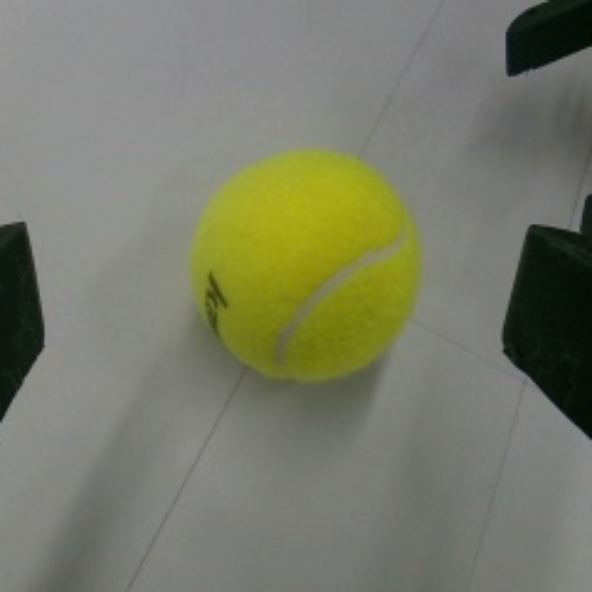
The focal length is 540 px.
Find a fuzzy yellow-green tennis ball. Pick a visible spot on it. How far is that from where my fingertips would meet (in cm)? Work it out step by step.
Where the fingertips would meet: pixel (262, 273), depth ≈ 10.8 cm
Fuzzy yellow-green tennis ball: pixel (307, 247), depth ≈ 12.8 cm
Ahead = object depth - fingertip depth = 12.8 - 10.8 = 2.0 cm
Right of the fingertips ≈ 1.2 cm
Down from the fingertips ≈ -0.7 cm
Straight-line distance = √(ahead² + right² + down²) = √(2.0² + 1.2² + (-0.7)²) = 2.4 cm
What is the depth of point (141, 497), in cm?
15.7
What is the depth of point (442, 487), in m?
0.175
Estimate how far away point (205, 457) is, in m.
0.165
